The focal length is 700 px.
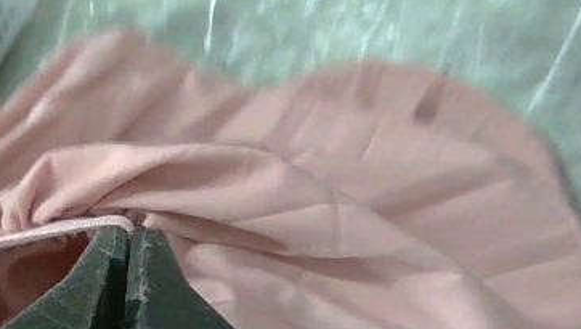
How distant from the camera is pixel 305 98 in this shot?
0.969 feet

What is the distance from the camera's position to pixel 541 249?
24.7 cm

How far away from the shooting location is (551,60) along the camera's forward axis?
266mm

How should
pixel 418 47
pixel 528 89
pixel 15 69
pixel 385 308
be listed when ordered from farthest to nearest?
pixel 15 69 → pixel 418 47 → pixel 528 89 → pixel 385 308

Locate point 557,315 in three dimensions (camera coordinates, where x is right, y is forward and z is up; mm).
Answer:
(83, 240, -48)

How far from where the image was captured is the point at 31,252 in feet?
0.616

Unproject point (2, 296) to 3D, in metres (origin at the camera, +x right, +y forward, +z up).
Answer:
(-0.084, 0.193, -0.039)

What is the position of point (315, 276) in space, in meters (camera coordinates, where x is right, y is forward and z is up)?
(0.007, 0.225, -0.035)

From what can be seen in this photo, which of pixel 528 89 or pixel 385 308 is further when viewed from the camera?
pixel 528 89

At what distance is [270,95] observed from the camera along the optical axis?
0.302 meters

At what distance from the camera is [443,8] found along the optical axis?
11.44 inches

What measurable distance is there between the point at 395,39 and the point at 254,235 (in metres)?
0.122

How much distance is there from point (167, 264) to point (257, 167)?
0.112 meters

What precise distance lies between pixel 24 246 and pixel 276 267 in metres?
0.078

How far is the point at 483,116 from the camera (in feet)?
0.889

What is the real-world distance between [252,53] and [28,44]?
0.195 m

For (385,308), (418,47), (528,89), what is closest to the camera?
(385,308)

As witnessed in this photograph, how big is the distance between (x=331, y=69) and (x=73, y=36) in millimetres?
198

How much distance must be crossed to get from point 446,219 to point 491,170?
23 millimetres

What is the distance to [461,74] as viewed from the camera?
0.283m

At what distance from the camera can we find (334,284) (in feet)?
0.741
